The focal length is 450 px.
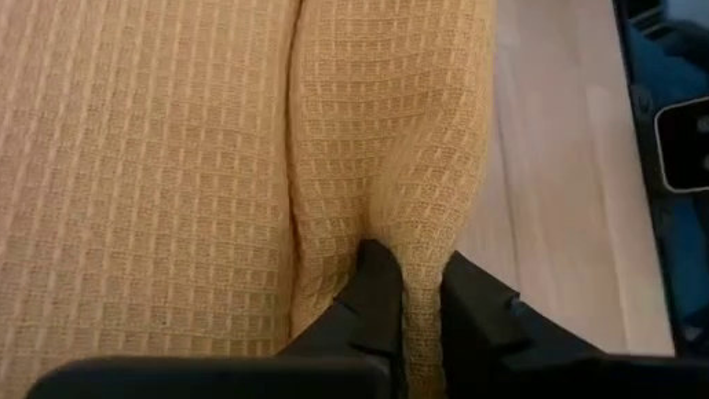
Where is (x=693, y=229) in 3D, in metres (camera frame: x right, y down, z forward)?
(0.181, 0.016, 0.229)

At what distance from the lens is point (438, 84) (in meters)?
0.100

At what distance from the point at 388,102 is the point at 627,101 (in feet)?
0.672

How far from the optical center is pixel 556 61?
0.209 metres

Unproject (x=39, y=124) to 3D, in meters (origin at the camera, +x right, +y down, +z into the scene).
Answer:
(-0.061, -0.015, 0.087)

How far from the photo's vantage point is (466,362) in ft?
0.235

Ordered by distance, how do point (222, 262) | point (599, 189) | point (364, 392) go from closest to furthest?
point (364, 392)
point (222, 262)
point (599, 189)

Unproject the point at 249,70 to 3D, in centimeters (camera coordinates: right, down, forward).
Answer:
(-2.6, -3.3, 11.3)

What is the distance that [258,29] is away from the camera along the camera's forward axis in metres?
0.117

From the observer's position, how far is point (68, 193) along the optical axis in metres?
0.088

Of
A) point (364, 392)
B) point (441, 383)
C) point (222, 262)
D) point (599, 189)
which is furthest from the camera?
point (599, 189)

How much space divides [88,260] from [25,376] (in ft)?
0.071

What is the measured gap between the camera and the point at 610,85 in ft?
0.779

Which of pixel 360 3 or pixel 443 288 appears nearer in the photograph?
pixel 443 288

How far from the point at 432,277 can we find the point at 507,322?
0.023 m

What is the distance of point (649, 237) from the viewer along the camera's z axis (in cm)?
23.1

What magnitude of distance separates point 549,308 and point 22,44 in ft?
0.588

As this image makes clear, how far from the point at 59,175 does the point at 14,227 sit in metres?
0.012

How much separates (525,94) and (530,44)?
2.7 cm

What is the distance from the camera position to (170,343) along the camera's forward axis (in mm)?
94

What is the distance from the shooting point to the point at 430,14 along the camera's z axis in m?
0.103

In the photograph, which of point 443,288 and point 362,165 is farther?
point 362,165

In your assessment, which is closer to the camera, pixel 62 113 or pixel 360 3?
pixel 62 113
